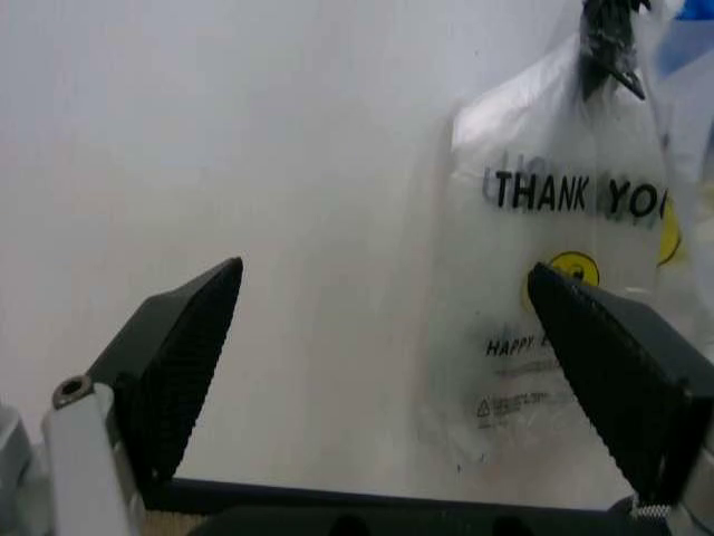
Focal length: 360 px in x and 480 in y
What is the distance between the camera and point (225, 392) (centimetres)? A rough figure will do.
55 cm
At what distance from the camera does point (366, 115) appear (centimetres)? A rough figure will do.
45 cm
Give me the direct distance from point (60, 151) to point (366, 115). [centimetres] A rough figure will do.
40 cm
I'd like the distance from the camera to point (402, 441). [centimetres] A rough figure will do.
57 cm
